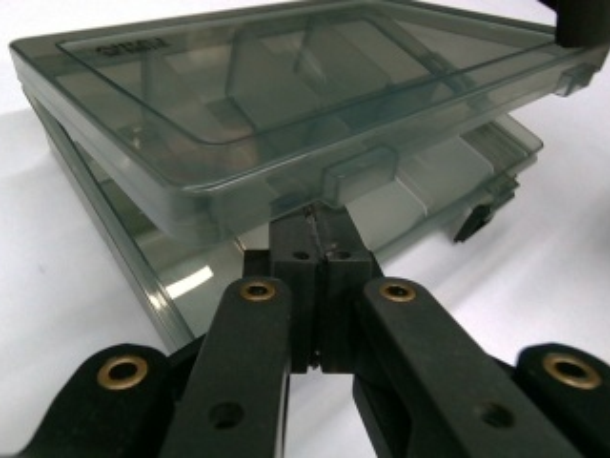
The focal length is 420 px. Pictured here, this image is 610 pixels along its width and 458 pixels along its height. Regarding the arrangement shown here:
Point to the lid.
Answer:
[273, 86]

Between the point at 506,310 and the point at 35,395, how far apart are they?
0.636ft

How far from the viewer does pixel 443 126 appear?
12.1 centimetres

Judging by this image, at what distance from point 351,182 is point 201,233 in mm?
37

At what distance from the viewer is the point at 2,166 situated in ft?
0.54

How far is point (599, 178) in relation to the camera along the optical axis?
292 mm

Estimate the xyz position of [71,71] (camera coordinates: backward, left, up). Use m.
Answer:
(-0.133, 0.078, 0.053)

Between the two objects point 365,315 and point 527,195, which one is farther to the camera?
point 527,195

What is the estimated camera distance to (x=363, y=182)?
100mm

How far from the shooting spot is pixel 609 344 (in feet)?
0.67

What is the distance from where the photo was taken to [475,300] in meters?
0.20

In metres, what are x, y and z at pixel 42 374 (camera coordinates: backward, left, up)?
(-0.126, 0.084, -0.047)

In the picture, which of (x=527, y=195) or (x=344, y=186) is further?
(x=527, y=195)

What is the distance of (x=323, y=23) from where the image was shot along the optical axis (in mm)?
221

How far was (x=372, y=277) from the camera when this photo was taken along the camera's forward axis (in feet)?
0.28

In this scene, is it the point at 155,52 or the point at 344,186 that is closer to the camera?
the point at 344,186

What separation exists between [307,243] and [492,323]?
14.0 cm

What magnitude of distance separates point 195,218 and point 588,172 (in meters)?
0.30
